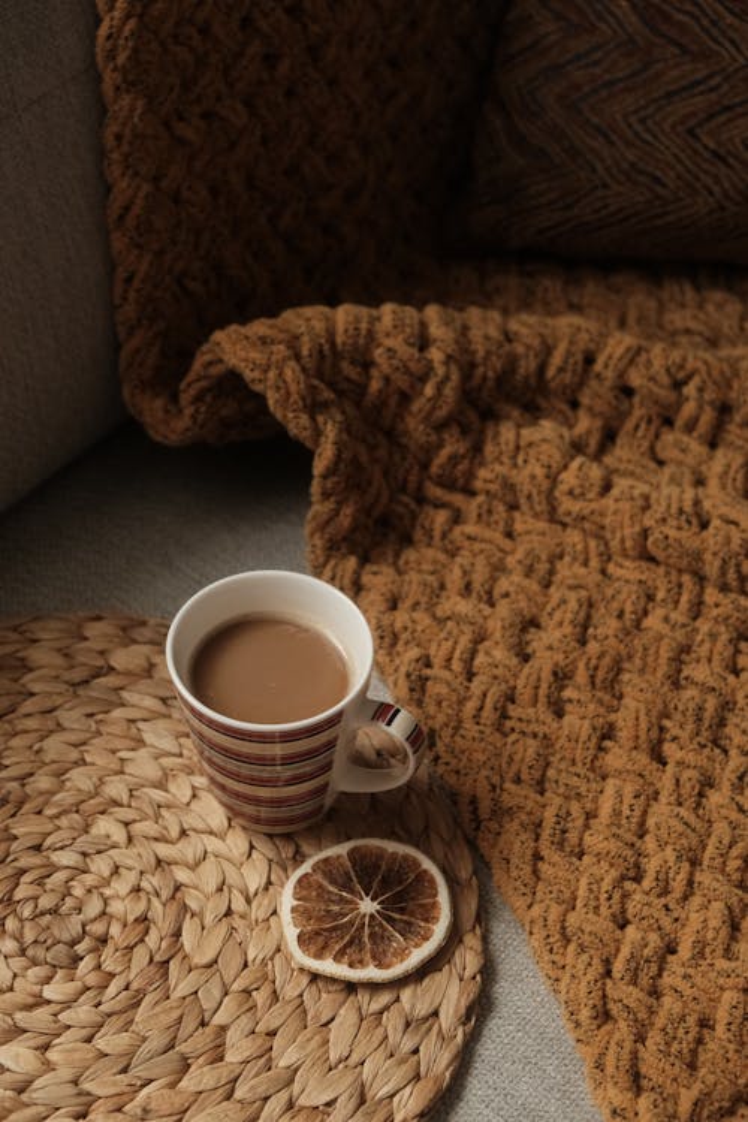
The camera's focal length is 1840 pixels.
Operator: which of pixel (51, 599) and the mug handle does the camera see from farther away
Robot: Pixel (51, 599).
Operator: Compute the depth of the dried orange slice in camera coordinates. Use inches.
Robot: Approx. 29.6 inches.
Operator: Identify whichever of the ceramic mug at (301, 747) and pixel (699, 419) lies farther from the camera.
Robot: Pixel (699, 419).
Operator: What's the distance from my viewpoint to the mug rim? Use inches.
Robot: Approx. 28.8 inches.
